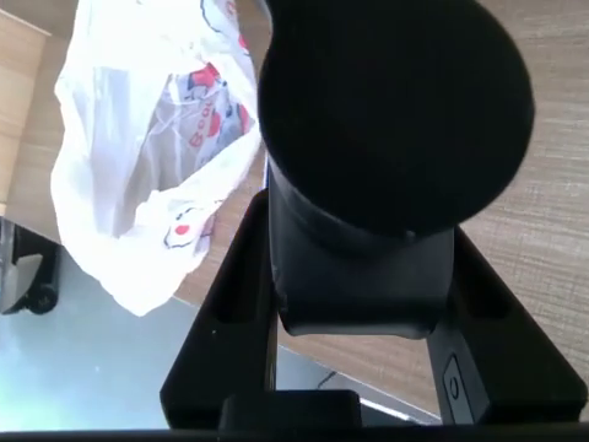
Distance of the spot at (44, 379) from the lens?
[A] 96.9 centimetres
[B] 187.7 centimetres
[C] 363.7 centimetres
[B] 187.7 centimetres
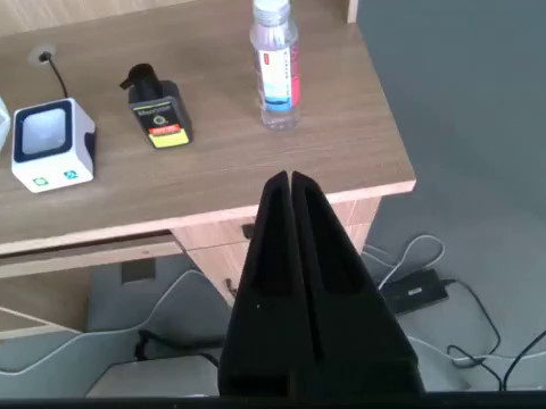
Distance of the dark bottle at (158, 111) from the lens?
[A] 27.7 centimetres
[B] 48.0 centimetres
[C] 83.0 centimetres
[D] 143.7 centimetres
[B] 48.0 centimetres
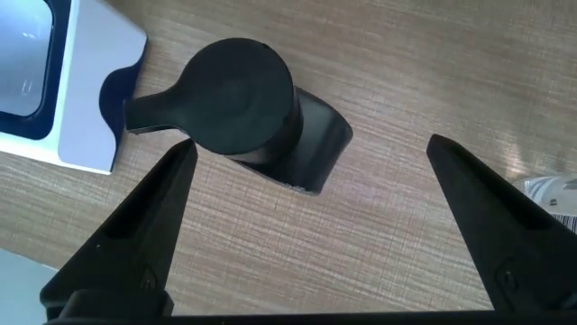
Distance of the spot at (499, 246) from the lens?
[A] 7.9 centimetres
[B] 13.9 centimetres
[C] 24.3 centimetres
[A] 7.9 centimetres
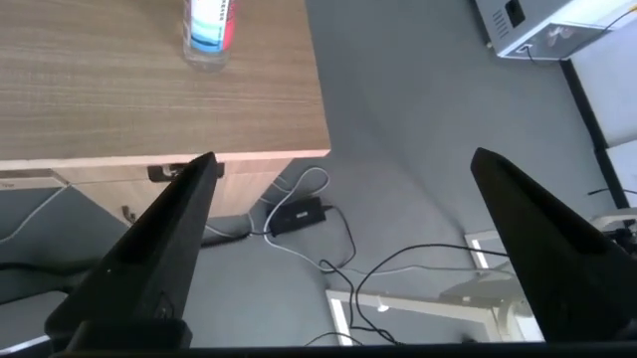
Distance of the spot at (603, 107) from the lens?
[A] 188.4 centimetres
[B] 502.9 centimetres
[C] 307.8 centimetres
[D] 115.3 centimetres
[A] 188.4 centimetres
